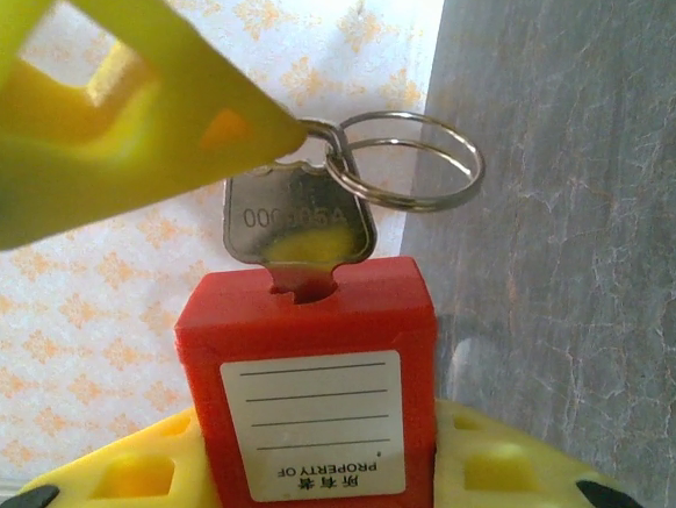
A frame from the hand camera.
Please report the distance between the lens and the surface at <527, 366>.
Around 26.8 centimetres.
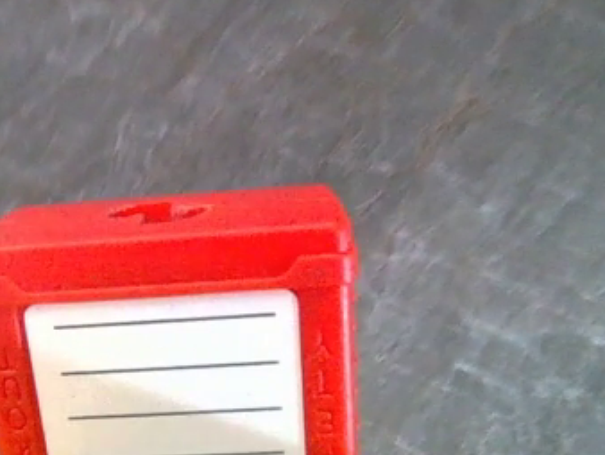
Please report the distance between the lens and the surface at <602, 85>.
Around 23.5 centimetres.
